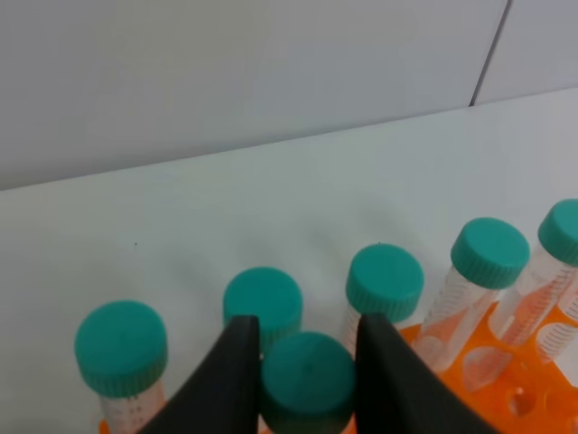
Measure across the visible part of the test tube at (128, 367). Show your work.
Actual size ≈ 1.7 cm
Opposite edges: (79, 367), (164, 367)
Apparent size = 164 − 79 = 85 px
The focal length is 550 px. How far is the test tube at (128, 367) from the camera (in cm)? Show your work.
Depth = focal length × actual size / apparent size = 550 × 1.7 / 85 = 11.0 cm
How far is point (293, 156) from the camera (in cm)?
33.4
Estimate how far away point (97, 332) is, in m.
0.117
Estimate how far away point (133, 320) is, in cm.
12.0
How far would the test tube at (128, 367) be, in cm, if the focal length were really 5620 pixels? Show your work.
Depth = focal length × actual size / apparent size = 5620 × 1.7 / 85 = 112.4 cm
